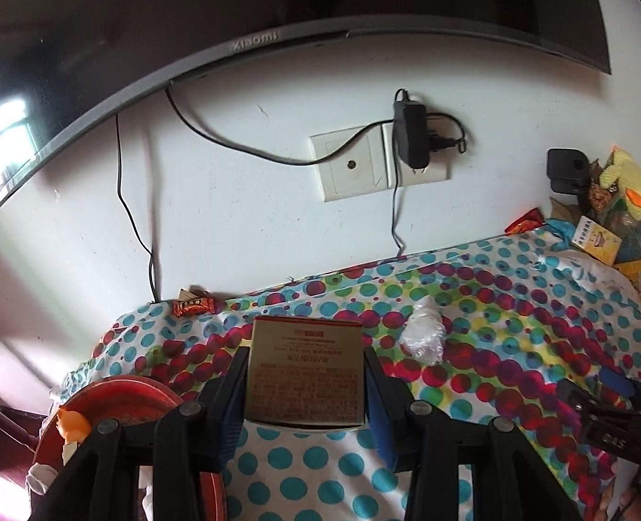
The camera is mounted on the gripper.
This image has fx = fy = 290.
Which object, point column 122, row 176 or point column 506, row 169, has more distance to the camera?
That's point column 506, row 169.
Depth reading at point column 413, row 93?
Around 0.291 meters.
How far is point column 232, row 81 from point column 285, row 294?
My estimate is 0.293 meters.
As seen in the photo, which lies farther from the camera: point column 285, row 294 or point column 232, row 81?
Point column 285, row 294 is farther.
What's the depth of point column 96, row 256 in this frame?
Point column 96, row 256 sits about 0.356 meters away.
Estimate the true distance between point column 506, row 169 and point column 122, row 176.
I'd say 0.546 meters.
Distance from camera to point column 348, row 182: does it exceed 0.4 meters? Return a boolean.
False
